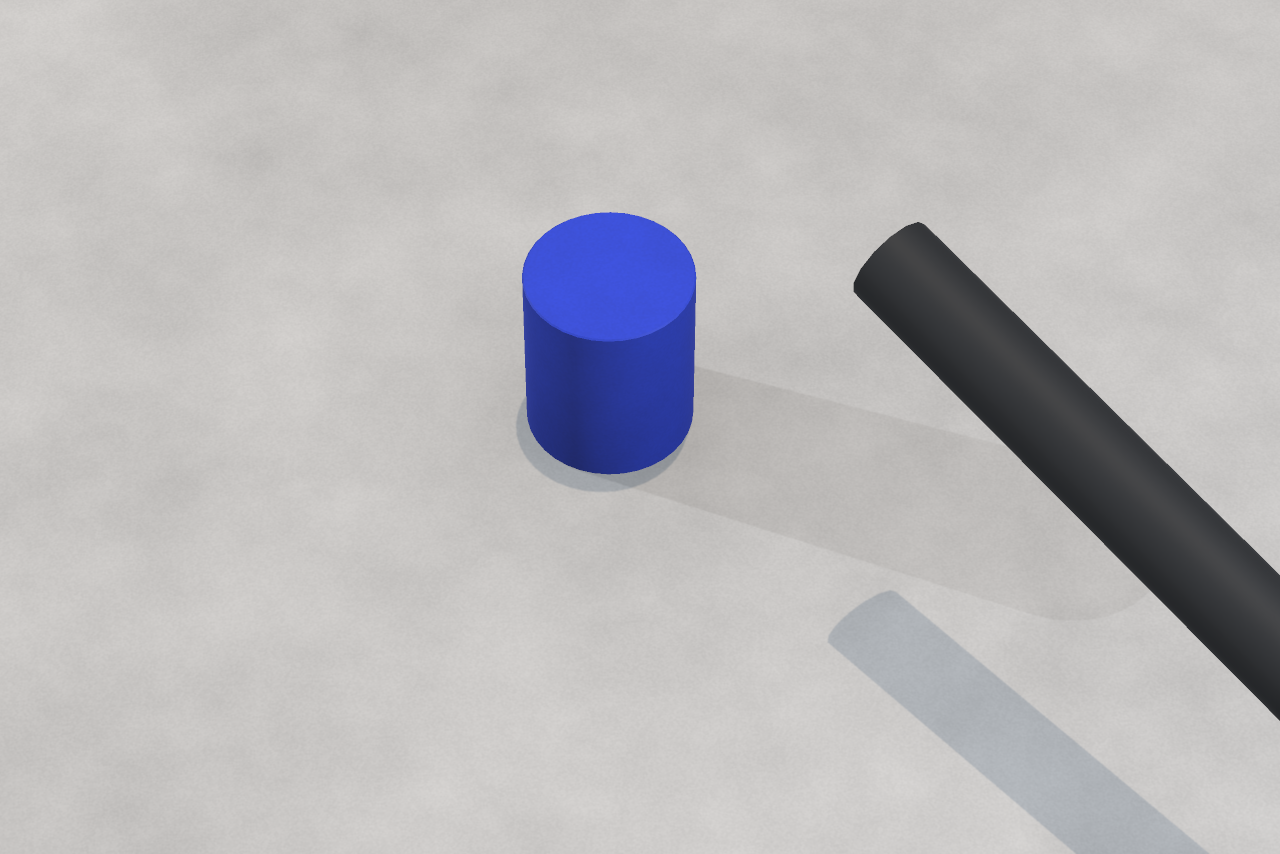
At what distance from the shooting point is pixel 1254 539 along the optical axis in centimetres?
88.5

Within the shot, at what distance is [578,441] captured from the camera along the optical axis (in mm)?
889

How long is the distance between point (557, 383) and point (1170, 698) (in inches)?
6.65

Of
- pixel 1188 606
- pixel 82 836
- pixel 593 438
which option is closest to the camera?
pixel 1188 606

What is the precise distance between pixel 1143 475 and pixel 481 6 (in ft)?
1.058

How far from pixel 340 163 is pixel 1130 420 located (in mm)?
228

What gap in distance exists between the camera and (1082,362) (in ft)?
3.025

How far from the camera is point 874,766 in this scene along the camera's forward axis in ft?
2.758

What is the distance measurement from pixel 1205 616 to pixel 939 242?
0.340 ft

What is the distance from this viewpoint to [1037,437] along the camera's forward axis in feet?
2.502

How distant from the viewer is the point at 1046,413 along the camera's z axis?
76.2cm

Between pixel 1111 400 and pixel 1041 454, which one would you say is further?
pixel 1111 400

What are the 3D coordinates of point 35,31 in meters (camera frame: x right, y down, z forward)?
(-0.171, -0.112, 1.000)

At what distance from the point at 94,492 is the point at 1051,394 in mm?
263

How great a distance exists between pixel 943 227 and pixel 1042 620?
0.133 meters

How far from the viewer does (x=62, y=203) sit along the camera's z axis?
0.958 m

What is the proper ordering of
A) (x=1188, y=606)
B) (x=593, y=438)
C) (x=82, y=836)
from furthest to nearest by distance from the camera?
(x=593, y=438) > (x=82, y=836) > (x=1188, y=606)

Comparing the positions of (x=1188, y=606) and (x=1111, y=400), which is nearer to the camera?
(x=1188, y=606)

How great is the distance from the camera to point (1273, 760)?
842 mm

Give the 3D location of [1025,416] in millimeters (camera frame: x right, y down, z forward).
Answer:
(83, -2, 764)

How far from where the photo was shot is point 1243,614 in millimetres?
742

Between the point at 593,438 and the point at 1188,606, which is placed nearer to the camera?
the point at 1188,606

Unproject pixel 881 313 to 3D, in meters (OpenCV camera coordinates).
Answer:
(0.054, -0.025, 0.783)
